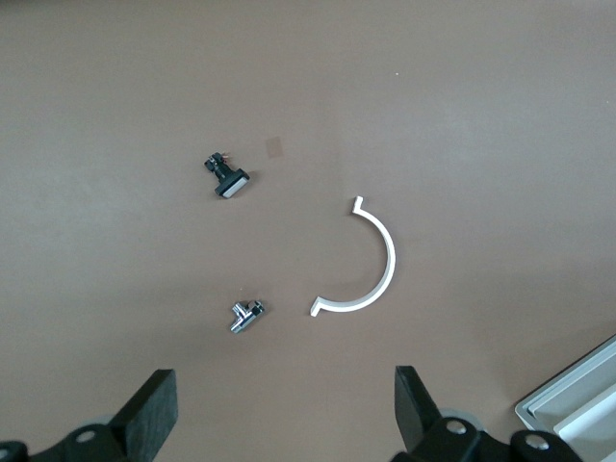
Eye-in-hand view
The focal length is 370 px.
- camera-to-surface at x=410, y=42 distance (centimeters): 56
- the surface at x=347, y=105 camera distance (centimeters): 57
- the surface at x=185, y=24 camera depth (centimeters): 55
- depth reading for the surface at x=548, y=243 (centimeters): 58
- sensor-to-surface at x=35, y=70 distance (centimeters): 56
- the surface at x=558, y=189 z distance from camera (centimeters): 57
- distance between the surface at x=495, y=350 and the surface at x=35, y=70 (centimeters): 83
